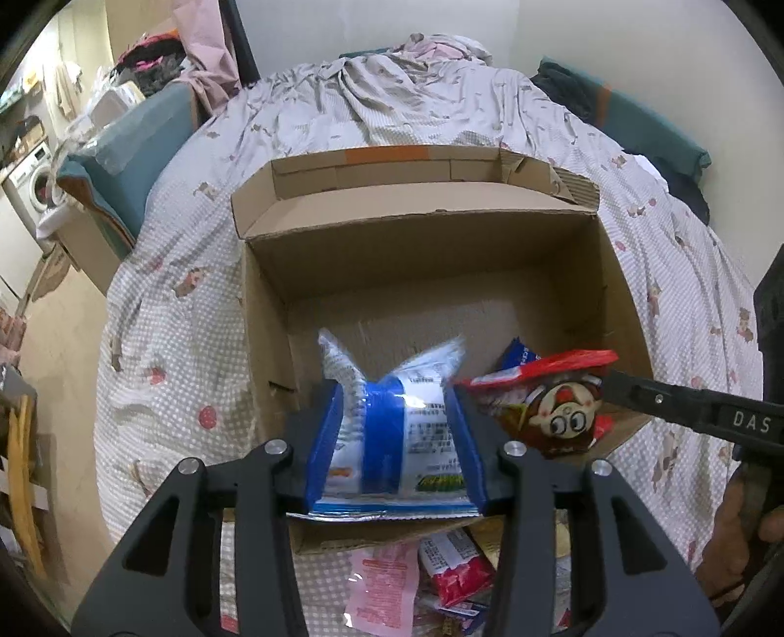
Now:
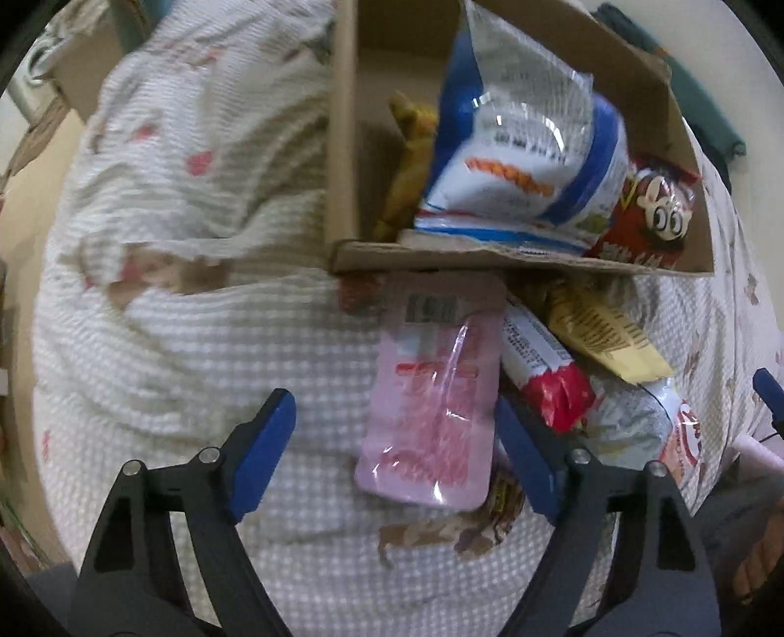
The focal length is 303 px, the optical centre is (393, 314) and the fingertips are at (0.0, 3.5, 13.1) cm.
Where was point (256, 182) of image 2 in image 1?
[250, 440]
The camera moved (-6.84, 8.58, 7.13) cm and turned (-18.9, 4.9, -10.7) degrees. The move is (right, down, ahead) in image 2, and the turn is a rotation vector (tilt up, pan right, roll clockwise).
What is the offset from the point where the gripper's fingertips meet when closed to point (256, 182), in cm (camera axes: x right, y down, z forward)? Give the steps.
Match in image 1: (250, 440)
Lens distortion: too large to triangulate
Estimated depth ~ 15.5 cm
Right of the camera ~ -8.2 cm
Down from the camera ~ -7.9 cm
Offset = (right, down, depth) - fingertips = (-8.2, -7.9, 15.5) - (0.0, 3.5, 13.1) = (-8.2, -11.4, 2.4) cm
Would closing now pinch that exact spot? no
